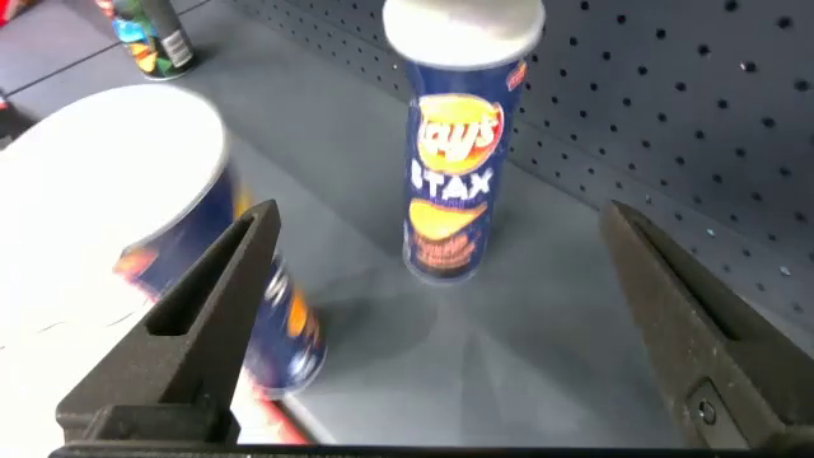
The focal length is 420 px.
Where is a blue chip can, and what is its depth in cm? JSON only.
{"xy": [464, 101], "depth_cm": 17.9}
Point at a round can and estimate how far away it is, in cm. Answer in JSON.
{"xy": [284, 360], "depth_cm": 24.5}
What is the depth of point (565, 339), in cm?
30.1
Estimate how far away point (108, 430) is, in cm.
6.0
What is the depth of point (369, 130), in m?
0.427
